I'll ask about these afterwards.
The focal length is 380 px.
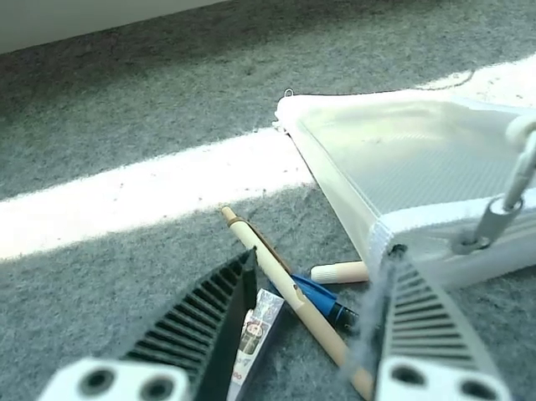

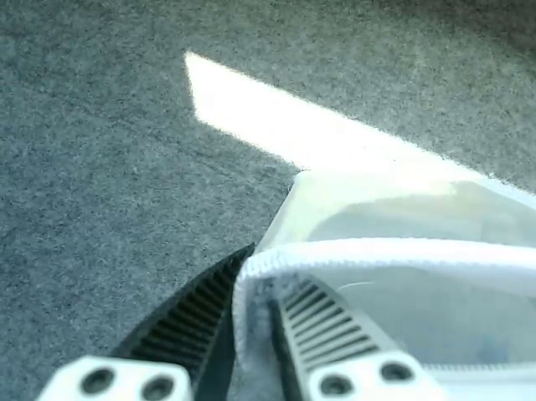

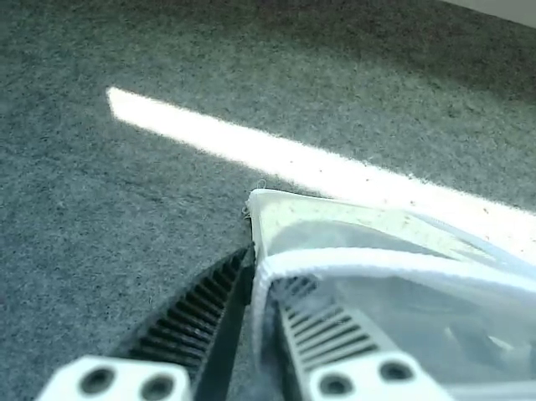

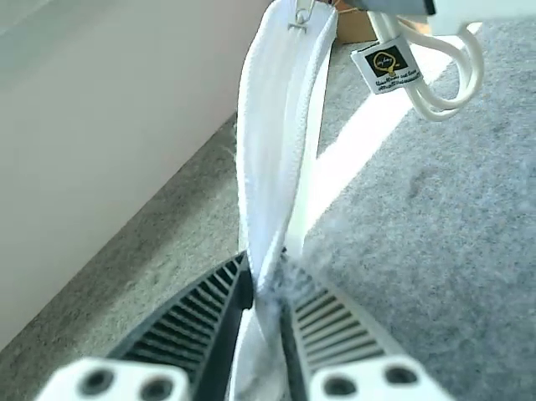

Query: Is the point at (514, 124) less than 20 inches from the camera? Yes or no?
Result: yes
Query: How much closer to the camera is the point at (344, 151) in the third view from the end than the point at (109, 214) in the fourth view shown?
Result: 7.4 inches
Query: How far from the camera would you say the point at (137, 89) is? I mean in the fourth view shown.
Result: about 18.7 inches
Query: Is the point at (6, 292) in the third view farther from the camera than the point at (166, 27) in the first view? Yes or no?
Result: no
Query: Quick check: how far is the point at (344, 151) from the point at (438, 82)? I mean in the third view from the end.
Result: about 4.1 inches
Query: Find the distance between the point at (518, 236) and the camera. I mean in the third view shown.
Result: about 12.3 inches
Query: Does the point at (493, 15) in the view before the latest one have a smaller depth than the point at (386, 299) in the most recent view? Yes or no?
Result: no
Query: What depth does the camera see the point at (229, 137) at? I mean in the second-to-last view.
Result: about 12.5 inches
